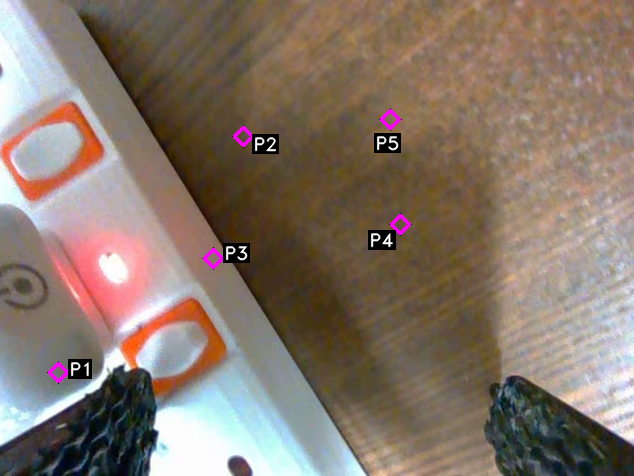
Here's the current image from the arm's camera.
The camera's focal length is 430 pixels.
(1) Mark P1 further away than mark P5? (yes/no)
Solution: No.
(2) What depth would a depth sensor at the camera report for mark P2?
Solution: 0.112 meters.
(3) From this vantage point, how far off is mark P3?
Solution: 0.105 meters.
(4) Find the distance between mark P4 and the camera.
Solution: 0.102 meters.
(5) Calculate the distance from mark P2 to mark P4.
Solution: 0.046 meters.
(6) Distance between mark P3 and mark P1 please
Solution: 0.039 meters.
